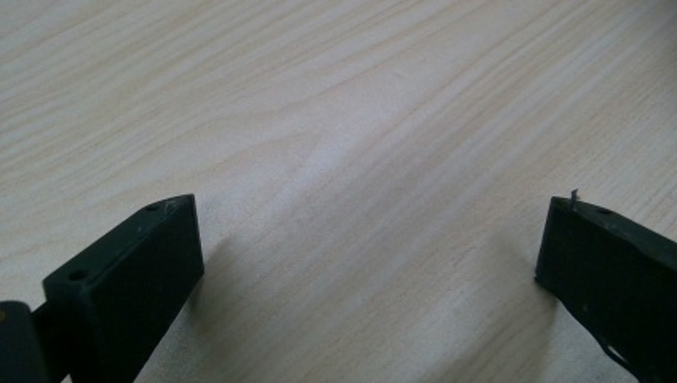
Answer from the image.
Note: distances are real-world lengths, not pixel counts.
- the spot at (x=414, y=296) to the spot at (x=50, y=184) straight line: 12 centimetres.
- camera depth of the spot at (x=518, y=289): 10 centimetres.
- distance camera to the spot at (x=147, y=286): 7 centimetres.
- further back: the spot at (x=489, y=123) or the spot at (x=414, y=296): The spot at (x=489, y=123).
- nearer of the spot at (x=168, y=356) and the spot at (x=403, y=56): The spot at (x=168, y=356).
- the spot at (x=50, y=184) depth from viewpoint: 11 centimetres.
